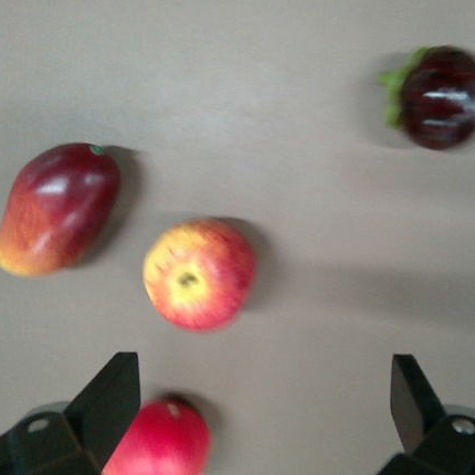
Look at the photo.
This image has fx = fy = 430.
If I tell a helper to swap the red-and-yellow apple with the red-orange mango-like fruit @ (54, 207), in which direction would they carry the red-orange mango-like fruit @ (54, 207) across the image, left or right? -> right
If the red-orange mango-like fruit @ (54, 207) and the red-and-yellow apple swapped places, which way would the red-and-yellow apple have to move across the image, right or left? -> left
